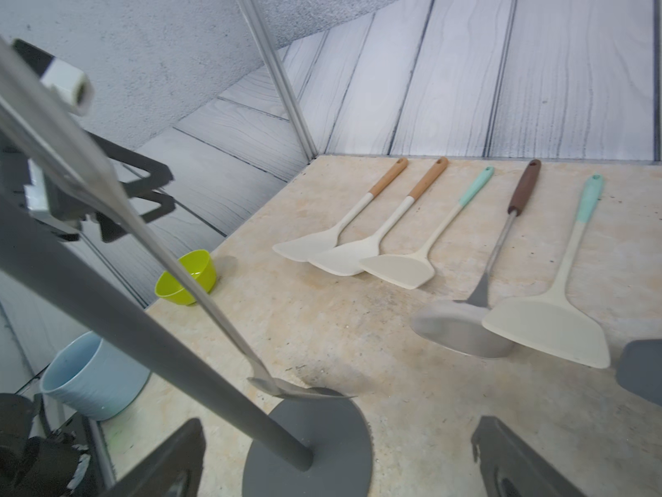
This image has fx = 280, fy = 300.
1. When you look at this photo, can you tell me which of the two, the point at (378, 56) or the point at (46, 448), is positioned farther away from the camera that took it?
the point at (378, 56)
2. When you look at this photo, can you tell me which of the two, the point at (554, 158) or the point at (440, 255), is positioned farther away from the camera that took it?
the point at (554, 158)
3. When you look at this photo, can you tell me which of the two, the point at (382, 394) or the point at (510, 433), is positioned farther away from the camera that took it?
the point at (382, 394)
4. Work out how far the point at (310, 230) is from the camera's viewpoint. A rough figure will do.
0.56 meters
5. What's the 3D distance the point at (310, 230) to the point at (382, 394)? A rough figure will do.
0.34 meters
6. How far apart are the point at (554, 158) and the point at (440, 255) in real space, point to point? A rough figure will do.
0.27 meters
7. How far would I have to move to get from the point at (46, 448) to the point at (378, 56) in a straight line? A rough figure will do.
0.76 meters
